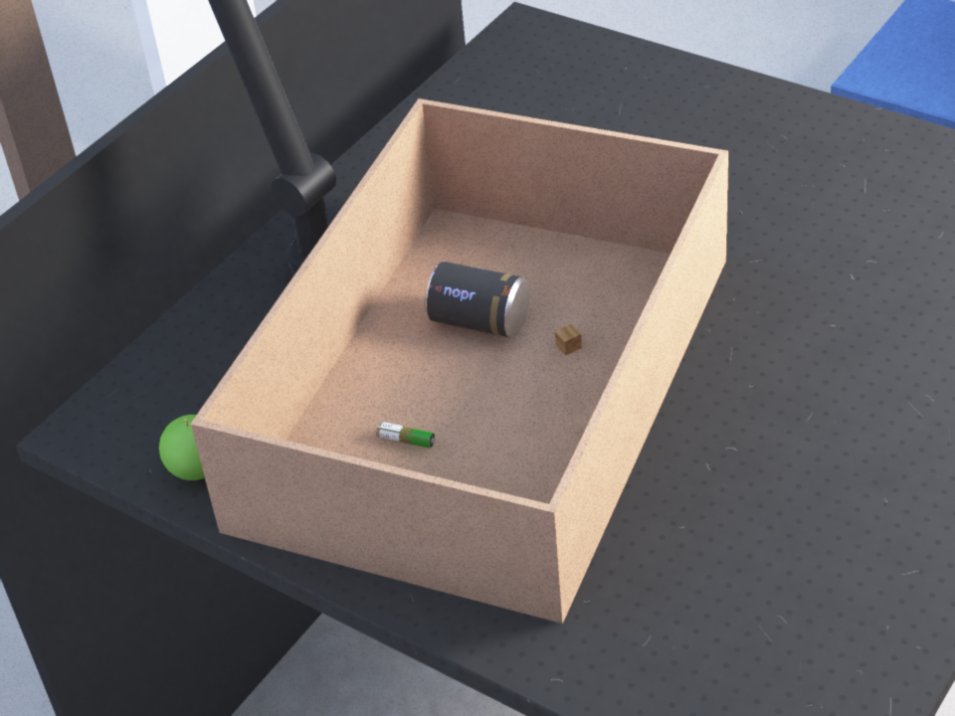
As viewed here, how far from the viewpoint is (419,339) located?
2158 mm

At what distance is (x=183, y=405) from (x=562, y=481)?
57.0cm

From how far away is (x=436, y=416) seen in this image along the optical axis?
206.0 centimetres

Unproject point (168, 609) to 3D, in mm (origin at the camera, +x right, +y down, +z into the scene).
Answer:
(-462, 376, 2669)

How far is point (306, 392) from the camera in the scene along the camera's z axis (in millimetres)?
2079

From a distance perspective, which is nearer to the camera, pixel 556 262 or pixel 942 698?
pixel 942 698

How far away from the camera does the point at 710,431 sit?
6.602 feet

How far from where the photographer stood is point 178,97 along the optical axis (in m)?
2.289

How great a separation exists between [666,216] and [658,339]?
281mm

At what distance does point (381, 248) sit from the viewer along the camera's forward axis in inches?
86.64

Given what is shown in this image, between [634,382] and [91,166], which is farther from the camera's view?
[91,166]

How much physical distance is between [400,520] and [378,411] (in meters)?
0.279

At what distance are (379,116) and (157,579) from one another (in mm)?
765

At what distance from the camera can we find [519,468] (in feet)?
6.524

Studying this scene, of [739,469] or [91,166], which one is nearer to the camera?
[739,469]

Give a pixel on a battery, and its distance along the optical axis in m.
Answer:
(405, 435), 2.019 m

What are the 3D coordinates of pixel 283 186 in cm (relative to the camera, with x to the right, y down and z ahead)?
(-23.5, -20.8, 215.8)

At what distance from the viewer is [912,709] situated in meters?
1.720
